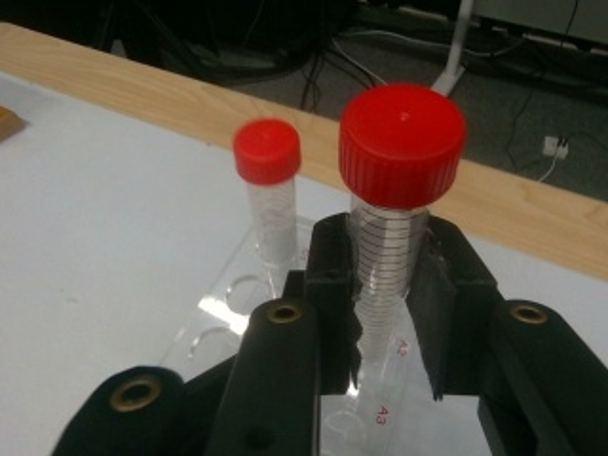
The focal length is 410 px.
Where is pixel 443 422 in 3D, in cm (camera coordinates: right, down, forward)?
(6.6, 9.3, 19.0)

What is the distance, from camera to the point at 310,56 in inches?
64.64

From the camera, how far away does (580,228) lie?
28.4 centimetres

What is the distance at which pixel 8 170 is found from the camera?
1.050 ft

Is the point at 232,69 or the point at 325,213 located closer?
the point at 325,213

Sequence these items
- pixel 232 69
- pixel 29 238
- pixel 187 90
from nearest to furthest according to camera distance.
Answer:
1. pixel 29 238
2. pixel 187 90
3. pixel 232 69

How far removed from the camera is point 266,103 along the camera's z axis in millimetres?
401

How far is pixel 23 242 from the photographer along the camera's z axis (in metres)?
0.275

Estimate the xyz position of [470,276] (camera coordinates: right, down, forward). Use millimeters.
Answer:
(29, 8, 69)

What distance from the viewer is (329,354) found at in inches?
3.03

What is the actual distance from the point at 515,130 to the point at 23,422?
4.762 feet

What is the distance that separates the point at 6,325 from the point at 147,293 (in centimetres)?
7.3

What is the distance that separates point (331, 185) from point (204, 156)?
99 millimetres

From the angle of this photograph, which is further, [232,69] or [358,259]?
[232,69]

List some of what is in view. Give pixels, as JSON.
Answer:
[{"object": "red-capped clear tube", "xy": [399, 179]}]

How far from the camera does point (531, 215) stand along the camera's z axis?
0.294 meters

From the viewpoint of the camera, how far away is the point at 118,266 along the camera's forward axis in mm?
259

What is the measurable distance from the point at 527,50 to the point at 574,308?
5.932 ft
